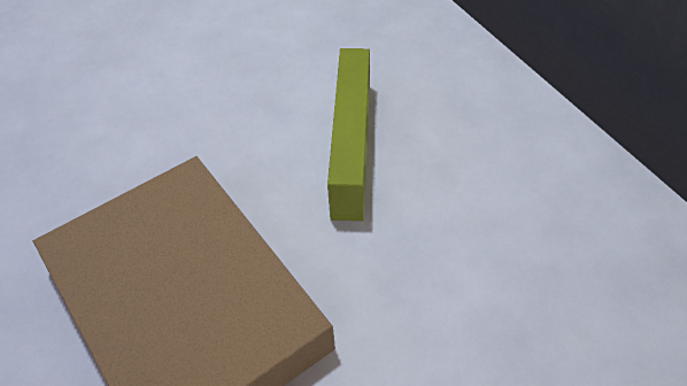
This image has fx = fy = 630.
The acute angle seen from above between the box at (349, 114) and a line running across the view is 87°.
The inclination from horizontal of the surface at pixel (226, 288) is 0°.
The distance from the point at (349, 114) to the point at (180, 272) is 19 centimetres.
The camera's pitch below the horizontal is 52°.
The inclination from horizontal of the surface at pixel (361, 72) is 1°.
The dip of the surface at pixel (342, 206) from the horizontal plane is 90°.
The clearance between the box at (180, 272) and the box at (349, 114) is 6 centimetres.
